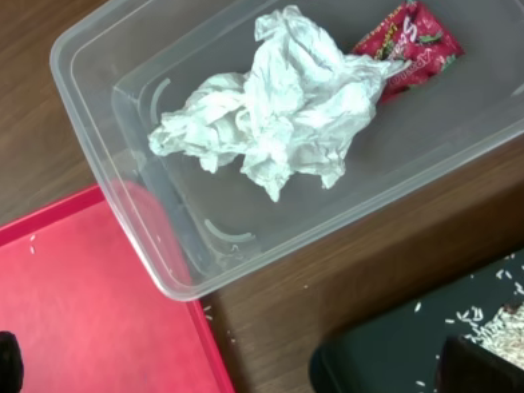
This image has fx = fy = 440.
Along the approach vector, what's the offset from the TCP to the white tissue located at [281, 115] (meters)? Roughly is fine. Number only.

0.23

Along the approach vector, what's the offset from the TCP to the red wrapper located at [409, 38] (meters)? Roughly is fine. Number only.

0.26

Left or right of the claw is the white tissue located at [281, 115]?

right

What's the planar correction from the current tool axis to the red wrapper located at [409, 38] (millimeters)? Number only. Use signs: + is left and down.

-127, -45

